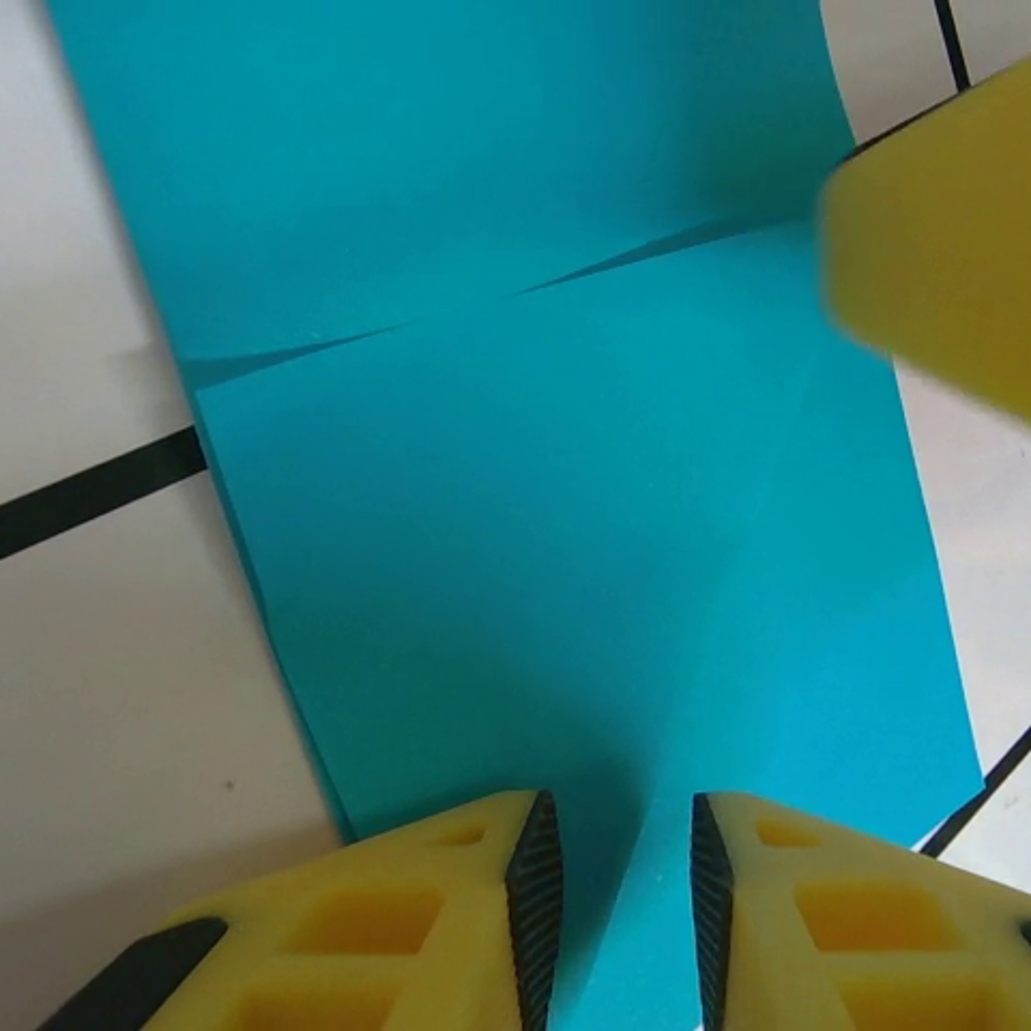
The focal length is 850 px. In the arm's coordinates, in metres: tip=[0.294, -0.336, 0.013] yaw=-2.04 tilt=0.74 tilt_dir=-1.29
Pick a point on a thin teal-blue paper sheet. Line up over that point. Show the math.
Thin teal-blue paper sheet: pixel (585, 535)
Going straight down, the gripper lands at: (588, 813)
Error right in the picture ≈ -0.001 m
Error up in the picture ≈ 0.033 m
Picture right, in the arm's axes = (cos(yaw), sin(yaw)) = (cos(-2.04), sin(-2.04)) = (-0.452, -0.892)
Picture up, in the arm's axes = (-sin(yaw), cos(yaw)) = (0.892, -0.452)
Move = error right × picture right + error up × picture up = -0.001 × (-0.452, -0.892) + 0.033 × (0.892, -0.452) = (0.030, -0.014) m
Target = tip + move = (0.294, -0.336) + (0.030, -0.014) = (0.324, -0.350) m
Length of the move = √(0.030² + (-0.014)²) = 0.033 m
Lined up to begin with (within 0.02 m)? 0.033 ≥ 0.02, so no
